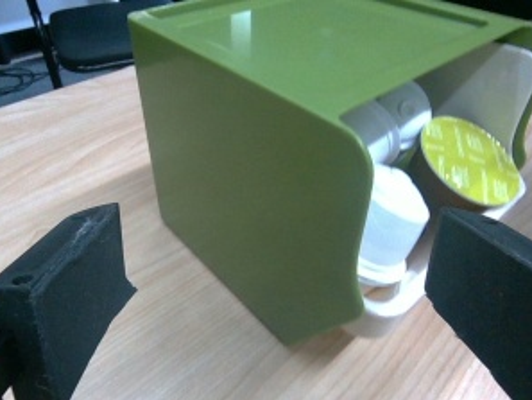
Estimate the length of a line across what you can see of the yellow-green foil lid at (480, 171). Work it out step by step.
Real size ~ 5.2 cm
Endpoints: (430, 121), (510, 201)
Size in pixels = sqrt((510 - 430)**2 + (201 - 121)**2) = 113 px
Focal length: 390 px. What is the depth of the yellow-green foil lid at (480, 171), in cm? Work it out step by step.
Distance from the camera = focal length * real size / size in pixels = 390 * 5.2 / 113 = 17.9 cm
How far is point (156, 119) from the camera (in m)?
0.20
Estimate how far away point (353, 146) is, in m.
0.11
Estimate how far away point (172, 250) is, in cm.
24.3
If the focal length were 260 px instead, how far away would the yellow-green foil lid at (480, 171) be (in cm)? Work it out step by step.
Distance from the camera = focal length * real size / size in pixels = 260 * 5.2 / 113 = 12.0 cm
